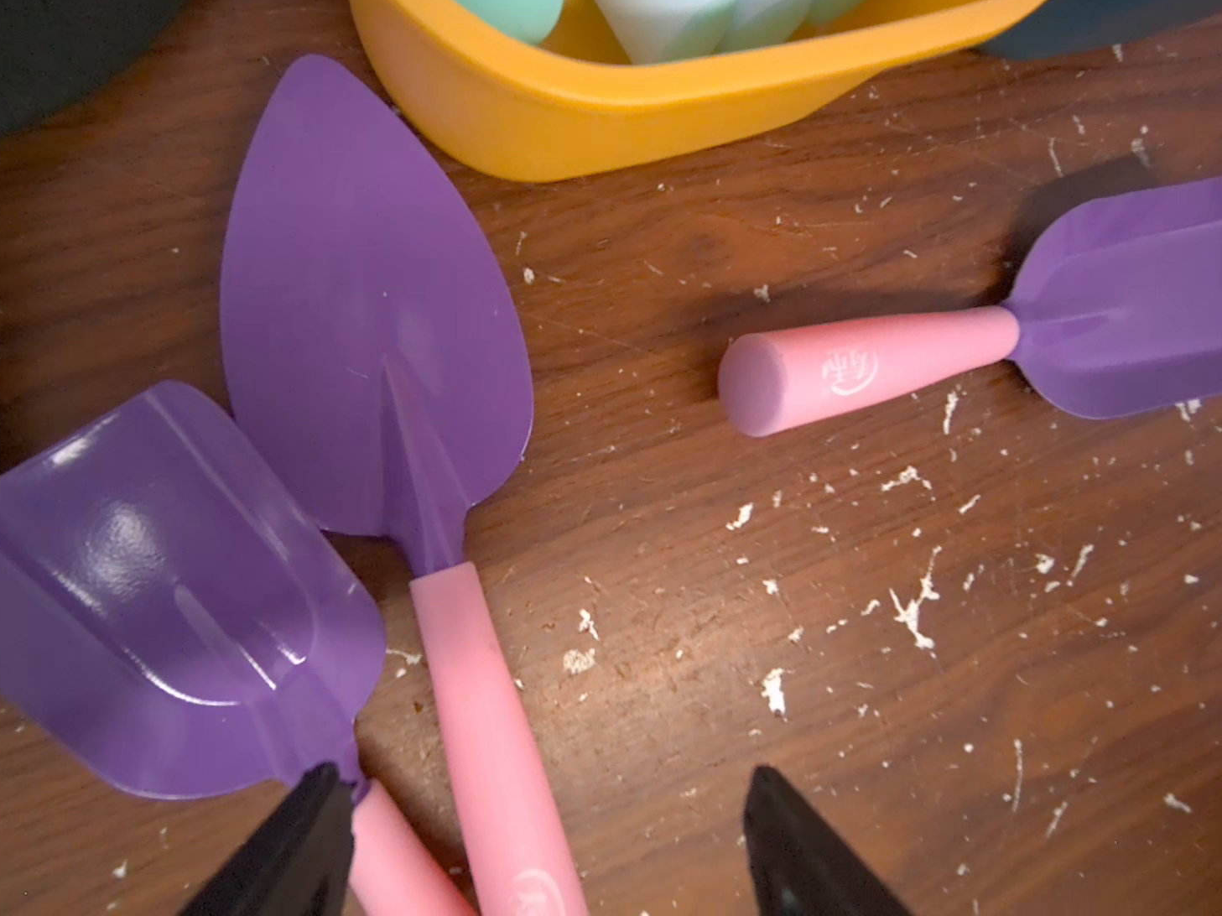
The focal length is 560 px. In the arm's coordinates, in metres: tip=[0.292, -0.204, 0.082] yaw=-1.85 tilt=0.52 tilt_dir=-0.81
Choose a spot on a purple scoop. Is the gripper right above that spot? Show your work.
Purple scoop: at (143, 571)
Where the gripper would land: (488, 671)
Error right in the picture ≈ -0.075 m
Error up in the picture ≈ 0.026 m
Picture right, in the arm's axes = (cos(yaw), sin(yaw)) = (cos(-1.85), sin(-1.85)) = (-0.276, -0.961)
Picture up, in the arm's axes = (-sin(yaw), cos(yaw)) = (0.961, -0.276)
Move = error right · picture right + error up · picture up = -0.075 · (-0.276, -0.961) + 0.026 · (0.961, -0.276) = (0.046, 0.065) m
Target = tip + move = (0.292, -0.204) + (0.046, 0.065) = (0.338, -0.139) m
Length of the move = √(0.046² + 0.065²) = 0.080 m
Lined up (within 0.02 m)? 0.080 ≥ 0.02, so no
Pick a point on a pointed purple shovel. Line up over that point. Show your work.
Pointed purple shovel: at (370, 303)
Where the gripper would land: (488, 671)
Error right in the picture ≈ -0.027 m
Error up in the picture ≈ 0.084 m
Picture right, in the arm's axes = (cos(yaw), sin(yaw)) = (cos(-1.85), sin(-1.85)) = (-0.276, -0.961)
Picture up, in the arm's axes = (-sin(yaw), cos(yaw)) = (0.961, -0.276)
Move = error right · picture right + error up · picture up = -0.027 · (-0.276, -0.961) + 0.084 · (0.961, -0.276) = (0.088, 0.003) m
Target = tip + move = (0.292, -0.204) + (0.088, 0.003) = (0.380, -0.201) m
Length of the move = √(0.088² + 0.003²) = 0.088 m
Lined up already (within 0.02 m)? 0.088 ≥ 0.02, so no
